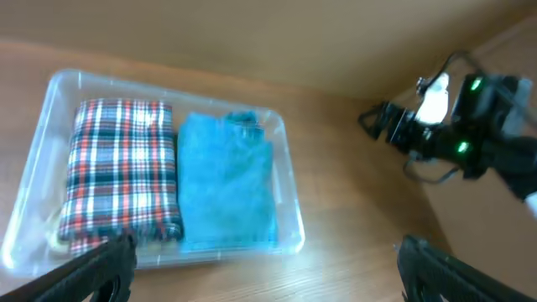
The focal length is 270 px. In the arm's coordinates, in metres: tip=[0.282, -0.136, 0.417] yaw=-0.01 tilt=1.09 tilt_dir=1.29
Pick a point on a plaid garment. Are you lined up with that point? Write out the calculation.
Plaid garment: pixel (122, 187)
Where the gripper would land, going straight down: below the image
Gap right in the image ~ -0.066 m
Gap up in the image ~ 0.134 m
Image right, in the arm's axes = (cos(yaw), sin(yaw)) = (cos(-0.01), sin(-0.01)) = (1.000, -0.010)
Image up, in the arm's axes = (-sin(yaw), cos(yaw)) = (0.010, 1.000)
Move = gap right * image right + gap up * image up = -0.066 * (1.000, -0.010) + 0.134 * (0.010, 1.000) = (-0.065, 0.135) m
Target = tip + move = (0.282, -0.136) + (-0.065, 0.135) = (0.217, -0.001) m
Length of the move = sqrt((-0.065)**2 + 0.135**2) = 0.150 m
Lined up (within 0.02 m)? 0.150 >= 0.02, so no
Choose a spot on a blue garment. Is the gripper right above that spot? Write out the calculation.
Blue garment: pixel (224, 158)
Where the gripper would land, going straight down: below the image
Gap right in the image ~ 0.072 m
Gap up in the image ~ 0.220 m
Image right, in the arm's axes = (cos(yaw), sin(yaw)) = (cos(-0.01), sin(-0.01)) = (1.000, -0.010)
Image up, in the arm's axes = (-sin(yaw), cos(yaw)) = (0.010, 1.000)
Move = gap right * image right + gap up * image up = 0.072 * (1.000, -0.010) + 0.220 * (0.010, 1.000) = (0.074, 0.219) m
Target = tip + move = (0.282, -0.136) + (0.074, 0.219) = (0.356, 0.083) m
Length of the move = sqrt(0.074**2 + 0.219**2) = 0.231 m
Lined up (within 0.02 m)? 0.231 >= 0.02, so no
